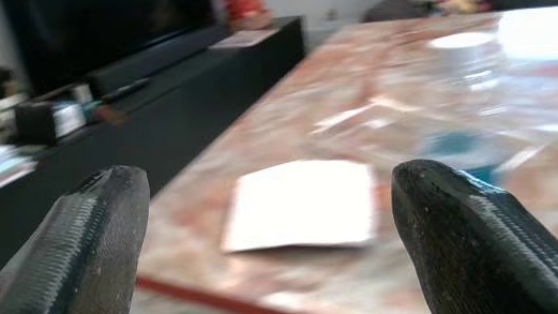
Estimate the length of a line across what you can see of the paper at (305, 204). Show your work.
Physical size ≈ 12.1 cm
Edges: (230, 208), (375, 201)
Size in the image = sqrt((375 - 230)^2 + (208 - 201)^2) = 145 px
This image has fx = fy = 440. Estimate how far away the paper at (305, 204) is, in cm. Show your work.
Depth = focal length * physical size / size in the image = 440 * 12.1 / 145 = 36.7 cm
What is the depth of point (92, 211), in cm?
7.2
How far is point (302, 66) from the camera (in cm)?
78.0
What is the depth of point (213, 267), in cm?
33.0
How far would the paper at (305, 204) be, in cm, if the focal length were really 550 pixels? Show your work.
Depth = focal length * physical size / size in the image = 550 * 12.1 / 145 = 45.9 cm
